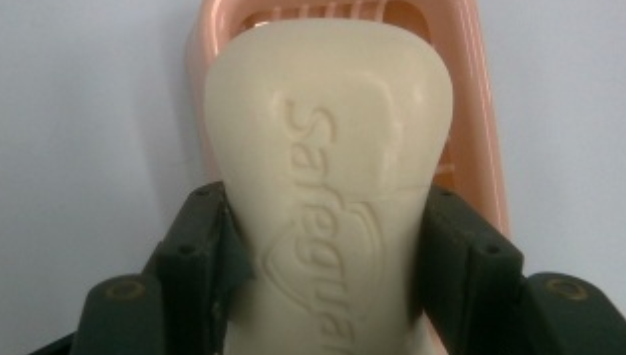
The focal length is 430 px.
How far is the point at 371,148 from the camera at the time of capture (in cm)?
8.0

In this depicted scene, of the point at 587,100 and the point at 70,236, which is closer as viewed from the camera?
the point at 70,236

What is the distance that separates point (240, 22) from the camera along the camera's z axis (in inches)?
4.59

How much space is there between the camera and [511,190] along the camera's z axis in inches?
7.18

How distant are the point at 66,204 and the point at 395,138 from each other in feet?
0.34

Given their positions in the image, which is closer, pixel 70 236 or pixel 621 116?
pixel 70 236

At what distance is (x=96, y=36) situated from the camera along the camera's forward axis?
13.0 cm

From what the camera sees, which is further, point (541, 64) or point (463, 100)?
point (541, 64)

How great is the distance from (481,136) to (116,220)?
0.12 m

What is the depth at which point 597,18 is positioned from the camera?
19.5 cm

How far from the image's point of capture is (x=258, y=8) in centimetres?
12.0

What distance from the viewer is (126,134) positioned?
134 millimetres

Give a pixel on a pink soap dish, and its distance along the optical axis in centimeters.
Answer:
(479, 96), 13.7 centimeters

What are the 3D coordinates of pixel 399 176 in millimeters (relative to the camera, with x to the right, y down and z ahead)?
(16, 0, 83)

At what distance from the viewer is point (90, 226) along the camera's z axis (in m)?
0.13

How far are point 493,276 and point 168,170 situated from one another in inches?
4.05

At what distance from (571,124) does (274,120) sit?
0.16 metres

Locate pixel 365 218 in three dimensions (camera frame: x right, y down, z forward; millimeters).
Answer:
(10, 8, 81)
